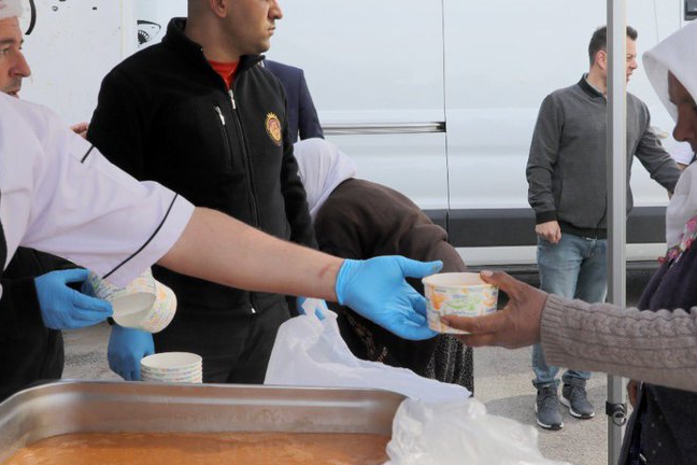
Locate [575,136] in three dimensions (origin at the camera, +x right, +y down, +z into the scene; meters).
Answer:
(1.24, -0.52, 5.12)

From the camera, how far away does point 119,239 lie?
1.81 meters

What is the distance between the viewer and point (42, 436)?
174 cm

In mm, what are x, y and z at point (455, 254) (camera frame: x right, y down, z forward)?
(353, 73, 3098)

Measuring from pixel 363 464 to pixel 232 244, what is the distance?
538 mm

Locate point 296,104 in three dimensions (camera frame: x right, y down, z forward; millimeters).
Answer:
(-255, -627, 4714)

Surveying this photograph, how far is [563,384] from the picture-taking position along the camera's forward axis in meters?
5.18

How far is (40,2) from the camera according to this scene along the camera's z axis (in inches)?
230

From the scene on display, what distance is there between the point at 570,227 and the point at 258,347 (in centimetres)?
249

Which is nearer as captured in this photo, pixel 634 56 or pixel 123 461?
pixel 123 461

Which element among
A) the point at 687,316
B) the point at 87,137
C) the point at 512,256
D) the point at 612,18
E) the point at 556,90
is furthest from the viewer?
the point at 512,256

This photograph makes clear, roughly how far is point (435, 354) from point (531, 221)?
317cm

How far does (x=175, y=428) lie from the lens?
175cm

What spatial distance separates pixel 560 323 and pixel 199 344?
1.68m

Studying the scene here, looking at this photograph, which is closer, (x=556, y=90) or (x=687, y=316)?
(x=687, y=316)

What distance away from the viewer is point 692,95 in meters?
1.80

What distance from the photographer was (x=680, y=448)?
1.75 m

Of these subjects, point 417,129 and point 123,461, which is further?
point 417,129

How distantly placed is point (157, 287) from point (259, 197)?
133cm

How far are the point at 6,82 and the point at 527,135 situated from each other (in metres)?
3.99

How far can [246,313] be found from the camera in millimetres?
3197

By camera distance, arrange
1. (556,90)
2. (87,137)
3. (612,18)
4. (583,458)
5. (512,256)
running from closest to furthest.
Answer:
(612,18) < (87,137) < (583,458) < (556,90) < (512,256)

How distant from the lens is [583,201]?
16.8 ft
